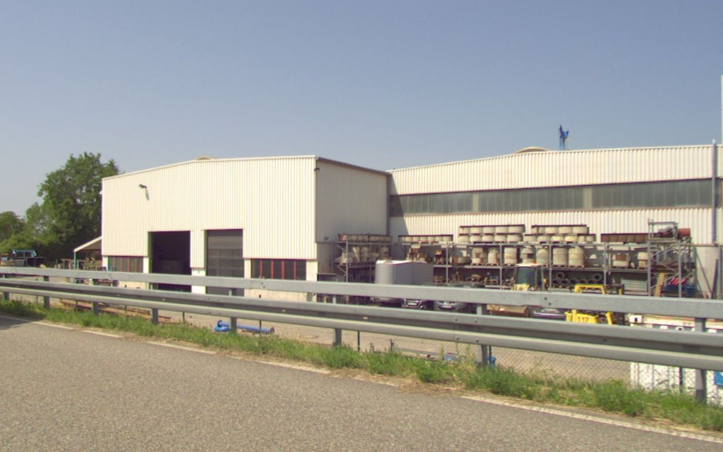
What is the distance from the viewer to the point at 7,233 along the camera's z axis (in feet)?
29.6

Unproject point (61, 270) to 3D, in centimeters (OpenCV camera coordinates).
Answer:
(-621, 89, 1174)

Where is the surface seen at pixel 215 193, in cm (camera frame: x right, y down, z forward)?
(-967, -208, 3858)

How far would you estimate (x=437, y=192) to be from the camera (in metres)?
40.7

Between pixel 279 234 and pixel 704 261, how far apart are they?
73.8 ft

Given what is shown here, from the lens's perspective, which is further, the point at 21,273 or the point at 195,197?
the point at 195,197

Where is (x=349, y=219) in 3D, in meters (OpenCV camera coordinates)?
(-0.83, -0.39, 37.93)

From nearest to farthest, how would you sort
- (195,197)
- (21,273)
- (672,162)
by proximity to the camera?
1. (21,273)
2. (672,162)
3. (195,197)

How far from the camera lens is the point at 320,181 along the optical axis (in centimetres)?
3524

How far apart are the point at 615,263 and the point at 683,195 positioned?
4.75 m

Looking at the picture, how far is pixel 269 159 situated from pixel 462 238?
13.0 m

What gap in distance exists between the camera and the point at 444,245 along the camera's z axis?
40062 millimetres

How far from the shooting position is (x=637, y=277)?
3455cm

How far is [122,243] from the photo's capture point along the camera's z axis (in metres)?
43.3

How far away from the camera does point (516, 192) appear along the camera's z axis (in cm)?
3815

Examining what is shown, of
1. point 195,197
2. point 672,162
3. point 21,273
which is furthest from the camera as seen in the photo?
point 195,197

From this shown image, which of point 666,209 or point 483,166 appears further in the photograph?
point 483,166

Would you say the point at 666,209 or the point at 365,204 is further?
the point at 365,204

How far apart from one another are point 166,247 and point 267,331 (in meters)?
34.4

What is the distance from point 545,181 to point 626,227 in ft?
16.5

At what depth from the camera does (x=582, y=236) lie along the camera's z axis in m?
34.7

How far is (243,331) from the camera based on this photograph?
19572mm

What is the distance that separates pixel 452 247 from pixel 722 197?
14.3 metres
